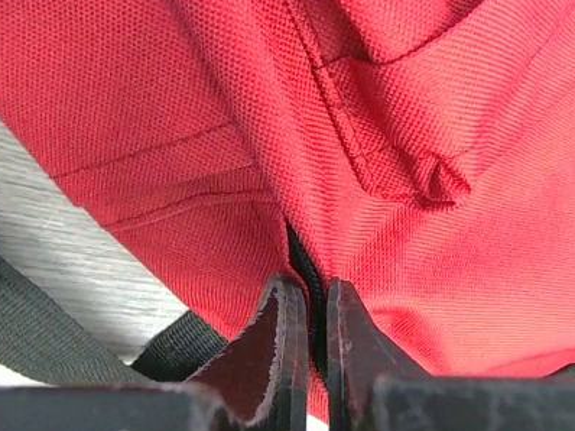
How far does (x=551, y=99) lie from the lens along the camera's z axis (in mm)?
171

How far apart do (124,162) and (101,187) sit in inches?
0.44

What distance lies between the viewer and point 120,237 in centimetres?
17.3

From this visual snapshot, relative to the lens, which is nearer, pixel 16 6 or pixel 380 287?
pixel 16 6

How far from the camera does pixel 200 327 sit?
22.1cm

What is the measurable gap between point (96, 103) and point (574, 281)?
18.1 cm

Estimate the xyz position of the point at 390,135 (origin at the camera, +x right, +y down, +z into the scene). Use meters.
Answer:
(0.026, -0.020, 0.142)

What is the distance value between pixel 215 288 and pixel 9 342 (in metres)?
0.067

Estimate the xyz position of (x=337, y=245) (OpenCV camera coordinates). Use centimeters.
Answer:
(1.4, 0.8, 15.4)

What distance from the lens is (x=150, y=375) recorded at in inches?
8.52

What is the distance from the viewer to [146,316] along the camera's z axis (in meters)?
0.222

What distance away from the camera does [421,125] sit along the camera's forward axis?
136 millimetres

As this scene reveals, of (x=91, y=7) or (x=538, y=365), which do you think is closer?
(x=91, y=7)

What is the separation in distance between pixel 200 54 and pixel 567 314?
169mm

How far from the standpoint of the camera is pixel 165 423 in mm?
33

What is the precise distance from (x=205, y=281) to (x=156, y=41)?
0.068 m

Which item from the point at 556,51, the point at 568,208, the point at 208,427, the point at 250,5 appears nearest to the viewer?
the point at 208,427

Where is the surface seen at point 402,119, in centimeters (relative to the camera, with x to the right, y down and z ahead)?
(2.8, -2.3, 13.6)

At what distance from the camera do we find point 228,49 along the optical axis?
128 millimetres

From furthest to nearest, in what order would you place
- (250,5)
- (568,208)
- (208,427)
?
(568,208) > (250,5) > (208,427)

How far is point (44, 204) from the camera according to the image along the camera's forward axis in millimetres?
197

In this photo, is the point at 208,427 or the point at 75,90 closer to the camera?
the point at 208,427

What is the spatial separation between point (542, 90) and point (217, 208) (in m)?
0.103
